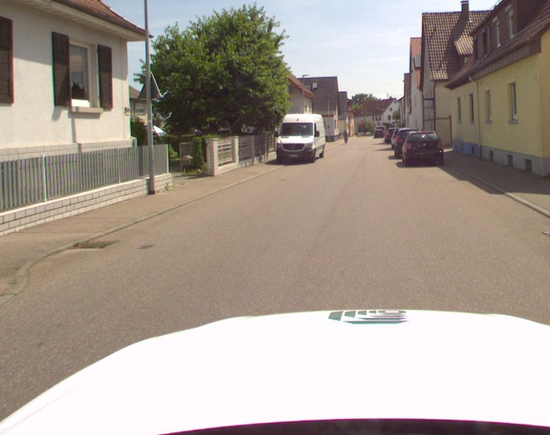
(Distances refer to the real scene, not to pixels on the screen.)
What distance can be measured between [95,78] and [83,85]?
350mm

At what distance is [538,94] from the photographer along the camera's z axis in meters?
11.8

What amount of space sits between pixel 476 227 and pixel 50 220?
784 cm

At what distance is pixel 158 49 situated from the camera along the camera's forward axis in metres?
24.9

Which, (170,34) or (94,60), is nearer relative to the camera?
(94,60)

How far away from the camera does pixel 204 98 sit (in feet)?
76.0

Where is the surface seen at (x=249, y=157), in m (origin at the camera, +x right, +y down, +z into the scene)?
(-1.13, -3.02, 24.34)

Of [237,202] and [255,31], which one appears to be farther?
[255,31]

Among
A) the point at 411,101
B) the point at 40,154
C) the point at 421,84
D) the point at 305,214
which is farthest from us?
the point at 411,101

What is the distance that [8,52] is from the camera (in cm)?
1023

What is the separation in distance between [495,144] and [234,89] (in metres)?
12.1

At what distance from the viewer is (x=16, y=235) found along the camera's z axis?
29.8ft

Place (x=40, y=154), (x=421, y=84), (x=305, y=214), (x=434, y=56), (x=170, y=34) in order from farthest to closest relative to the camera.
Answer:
(x=421, y=84)
(x=434, y=56)
(x=170, y=34)
(x=40, y=154)
(x=305, y=214)

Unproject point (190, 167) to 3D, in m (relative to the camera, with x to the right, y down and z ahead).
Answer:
(-3.46, -2.23, 21.71)

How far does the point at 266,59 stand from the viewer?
23610 mm

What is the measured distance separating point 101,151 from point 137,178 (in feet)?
6.14

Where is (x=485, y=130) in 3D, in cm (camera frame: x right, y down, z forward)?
(886, -351, 1864)

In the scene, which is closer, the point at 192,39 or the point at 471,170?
the point at 471,170

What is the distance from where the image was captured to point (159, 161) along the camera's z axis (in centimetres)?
1448

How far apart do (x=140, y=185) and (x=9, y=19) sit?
4793 mm

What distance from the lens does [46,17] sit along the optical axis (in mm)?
11262

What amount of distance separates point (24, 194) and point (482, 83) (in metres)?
16.6

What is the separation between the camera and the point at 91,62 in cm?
1314
